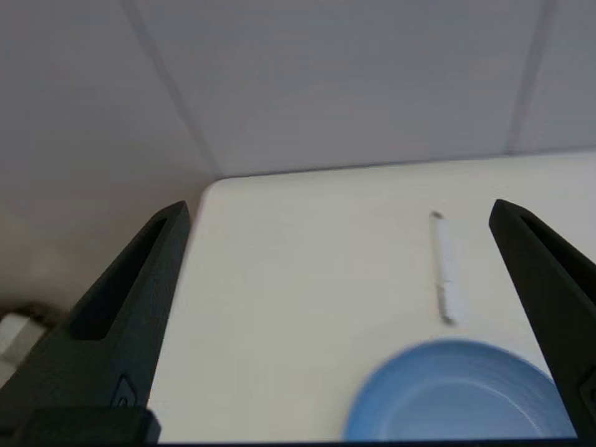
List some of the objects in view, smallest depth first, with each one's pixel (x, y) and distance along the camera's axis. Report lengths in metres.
- blue plate: [445, 389], 0.363 m
- white marker: [450, 303], 0.420 m

